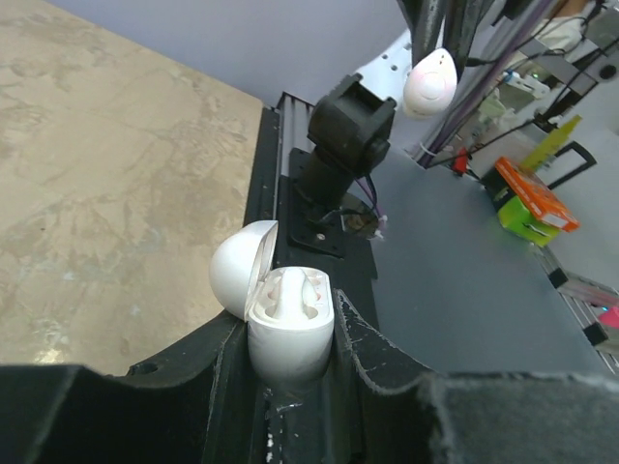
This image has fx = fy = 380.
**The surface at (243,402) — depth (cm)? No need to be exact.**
The estimated depth of the surface at (243,402) from the camera is 10 cm.

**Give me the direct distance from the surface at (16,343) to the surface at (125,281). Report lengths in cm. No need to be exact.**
A string stretched from the surface at (16,343) to the surface at (125,281) would measure 8 cm.

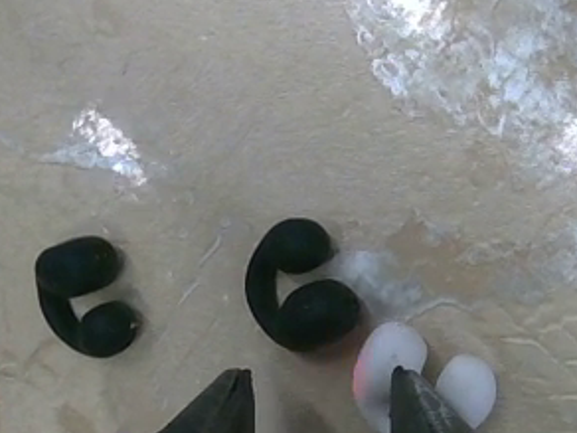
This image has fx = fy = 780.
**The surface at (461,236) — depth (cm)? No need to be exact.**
The estimated depth of the surface at (461,236) from the camera is 16 cm.

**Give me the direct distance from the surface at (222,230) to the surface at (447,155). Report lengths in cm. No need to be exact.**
A string stretched from the surface at (222,230) to the surface at (447,155) would measure 5 cm.

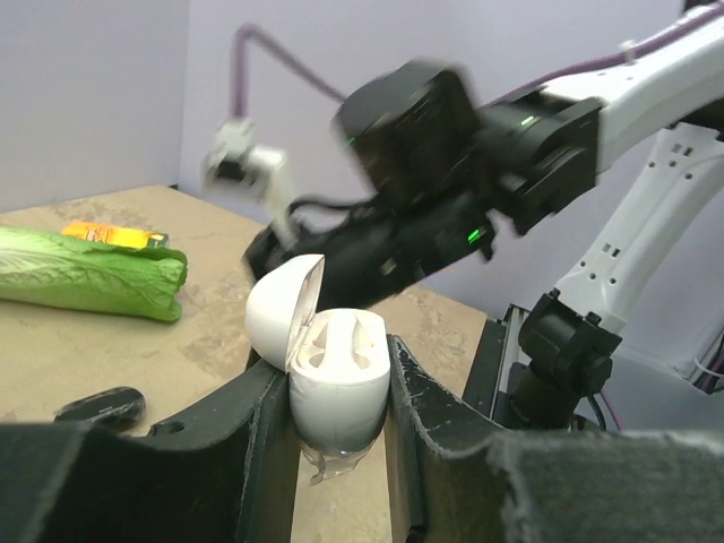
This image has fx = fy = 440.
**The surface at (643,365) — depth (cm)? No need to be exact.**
The estimated depth of the surface at (643,365) from the camera is 69 cm.

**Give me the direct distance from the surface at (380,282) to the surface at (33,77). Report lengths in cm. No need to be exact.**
A string stretched from the surface at (380,282) to the surface at (33,77) would measure 65 cm.

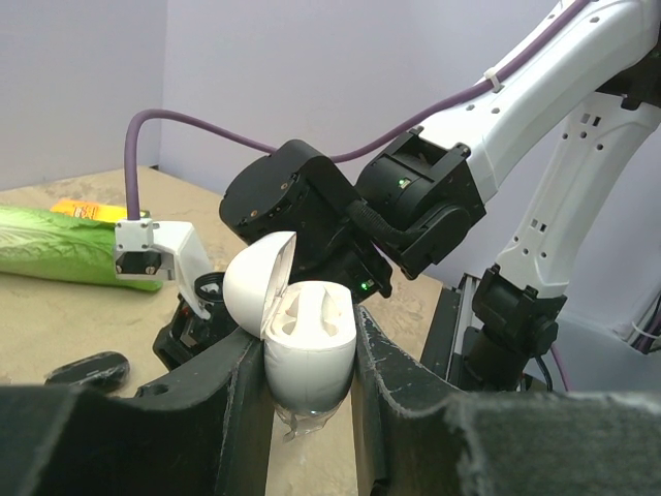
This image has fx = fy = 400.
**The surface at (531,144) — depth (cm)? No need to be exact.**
The estimated depth of the surface at (531,144) from the camera is 29 cm.

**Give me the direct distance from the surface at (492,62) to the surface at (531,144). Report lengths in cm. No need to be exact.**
A string stretched from the surface at (492,62) to the surface at (531,144) would measure 42 cm.

